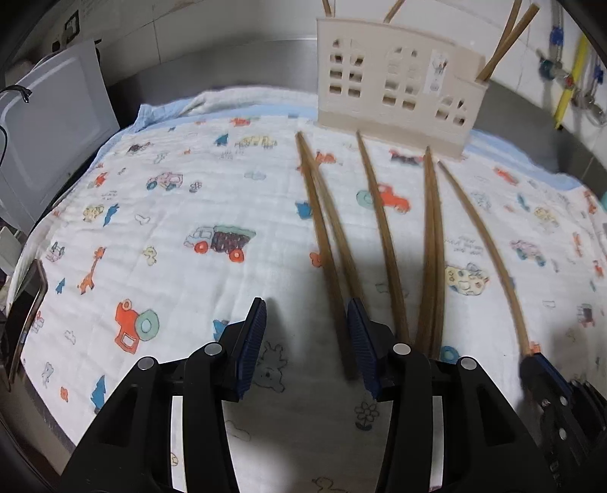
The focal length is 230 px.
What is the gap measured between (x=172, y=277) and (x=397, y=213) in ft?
0.57

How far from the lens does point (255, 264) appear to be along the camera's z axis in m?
0.15

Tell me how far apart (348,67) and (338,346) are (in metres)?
0.26

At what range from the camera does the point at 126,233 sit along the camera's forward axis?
0.17 m

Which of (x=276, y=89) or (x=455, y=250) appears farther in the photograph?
(x=276, y=89)

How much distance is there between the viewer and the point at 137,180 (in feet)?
0.70

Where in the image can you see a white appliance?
(52, 128)

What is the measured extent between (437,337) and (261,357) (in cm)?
10.1

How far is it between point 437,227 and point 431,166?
8.9 centimetres

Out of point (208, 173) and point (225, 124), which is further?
point (225, 124)

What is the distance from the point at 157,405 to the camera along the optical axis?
0.05 metres

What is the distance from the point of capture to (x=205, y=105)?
1.012 ft

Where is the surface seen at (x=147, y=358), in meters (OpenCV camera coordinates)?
(-0.059, 0.042, 0.064)

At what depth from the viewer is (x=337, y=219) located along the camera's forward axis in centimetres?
17.0

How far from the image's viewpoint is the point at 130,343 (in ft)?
0.36

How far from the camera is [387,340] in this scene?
0.276ft

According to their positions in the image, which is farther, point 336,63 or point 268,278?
point 336,63

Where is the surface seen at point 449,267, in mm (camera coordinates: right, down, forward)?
(102, 16, 144)
